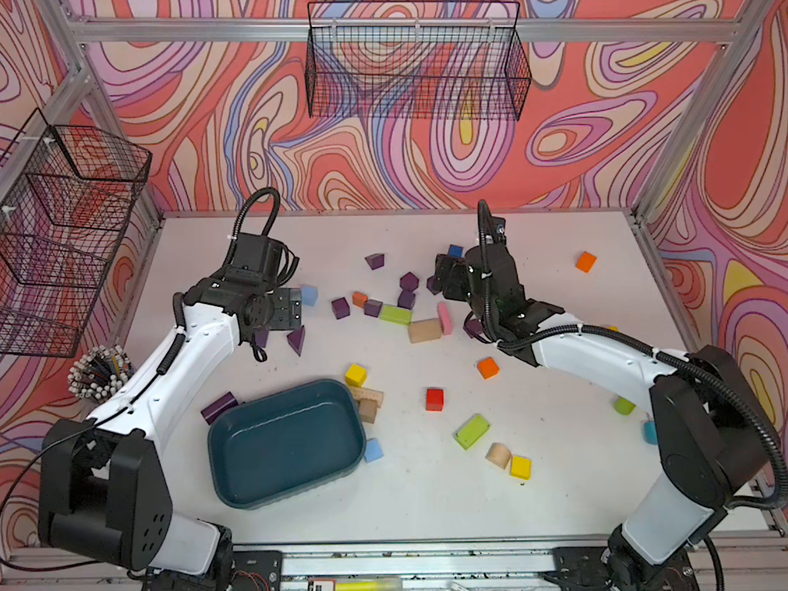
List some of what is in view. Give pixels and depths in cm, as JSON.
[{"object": "natural wood block", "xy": [421, 331], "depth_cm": 101.7}, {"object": "yellow cube brick", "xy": [521, 468], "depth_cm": 85.0}, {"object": "lime green long brick", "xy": [402, 316], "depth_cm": 104.0}, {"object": "round wood brick", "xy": [499, 454], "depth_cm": 86.1}]
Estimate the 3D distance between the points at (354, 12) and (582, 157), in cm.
59.2
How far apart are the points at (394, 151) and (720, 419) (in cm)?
81.3
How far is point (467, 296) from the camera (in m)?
0.79
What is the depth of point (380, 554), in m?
0.78
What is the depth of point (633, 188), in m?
1.23
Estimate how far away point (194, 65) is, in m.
0.98
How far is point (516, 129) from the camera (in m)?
1.10
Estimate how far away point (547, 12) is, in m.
0.92
